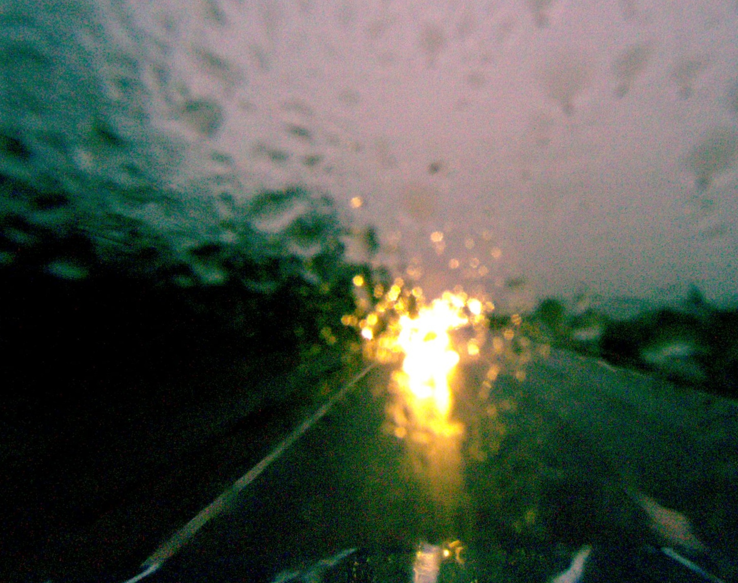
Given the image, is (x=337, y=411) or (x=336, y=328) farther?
(x=336, y=328)

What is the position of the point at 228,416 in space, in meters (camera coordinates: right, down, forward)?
(-2.65, 2.42, 9.25)

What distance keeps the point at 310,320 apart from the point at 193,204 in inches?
604

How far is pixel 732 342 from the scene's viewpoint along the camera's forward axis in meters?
27.3

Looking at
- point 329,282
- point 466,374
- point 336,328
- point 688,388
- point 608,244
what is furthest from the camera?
point 329,282

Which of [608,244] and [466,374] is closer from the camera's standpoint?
[608,244]

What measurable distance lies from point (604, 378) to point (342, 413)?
6.82 metres

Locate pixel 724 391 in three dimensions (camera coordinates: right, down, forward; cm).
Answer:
(781, 219, 908)

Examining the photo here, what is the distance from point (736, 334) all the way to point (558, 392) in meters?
35.4

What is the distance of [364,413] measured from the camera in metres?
7.70

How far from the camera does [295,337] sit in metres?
27.3

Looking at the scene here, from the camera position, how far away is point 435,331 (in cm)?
2928

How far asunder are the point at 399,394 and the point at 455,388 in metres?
1.32

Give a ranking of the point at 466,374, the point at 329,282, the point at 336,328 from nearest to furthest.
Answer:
the point at 466,374, the point at 336,328, the point at 329,282

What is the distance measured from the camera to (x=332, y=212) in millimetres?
39014

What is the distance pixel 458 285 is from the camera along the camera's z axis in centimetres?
259

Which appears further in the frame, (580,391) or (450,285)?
(580,391)

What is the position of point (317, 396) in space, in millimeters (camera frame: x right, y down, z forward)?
(-1065, 2259, 9987)

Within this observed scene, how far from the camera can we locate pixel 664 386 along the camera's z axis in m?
9.77

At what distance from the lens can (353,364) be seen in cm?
1688

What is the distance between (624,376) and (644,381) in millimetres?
799

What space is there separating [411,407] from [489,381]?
3249mm

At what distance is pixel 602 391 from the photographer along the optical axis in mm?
8802
